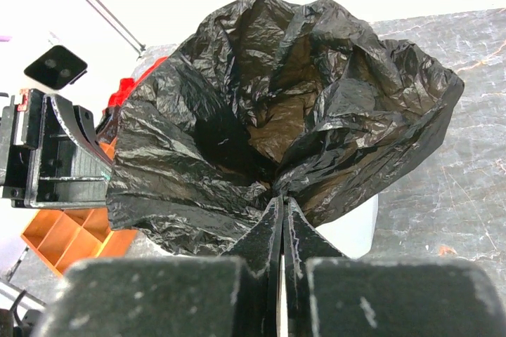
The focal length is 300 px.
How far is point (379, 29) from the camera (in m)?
0.600
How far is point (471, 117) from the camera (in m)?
0.452
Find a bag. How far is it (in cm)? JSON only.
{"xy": [295, 108], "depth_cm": 29.5}
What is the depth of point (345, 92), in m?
0.179
